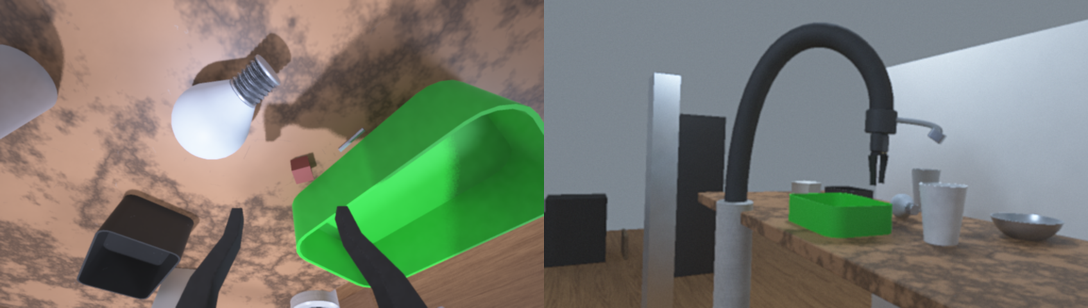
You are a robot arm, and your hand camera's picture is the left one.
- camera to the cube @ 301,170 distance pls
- Around 20.9 centimeters.
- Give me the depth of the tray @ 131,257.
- About 32.1 centimeters.
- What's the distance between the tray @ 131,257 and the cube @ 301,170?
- Close to 29.8 centimeters.
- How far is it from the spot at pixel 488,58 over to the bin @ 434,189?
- Roughly 13.9 centimeters in a straight line.
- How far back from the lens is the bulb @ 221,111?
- The depth is 14.2 centimeters.
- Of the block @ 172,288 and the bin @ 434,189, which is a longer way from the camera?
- The block is farther.
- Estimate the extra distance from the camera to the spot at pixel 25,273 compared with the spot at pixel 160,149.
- The spot at pixel 25,273 is farther by 13.4 centimeters.
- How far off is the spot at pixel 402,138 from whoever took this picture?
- Close to 17.2 centimeters.
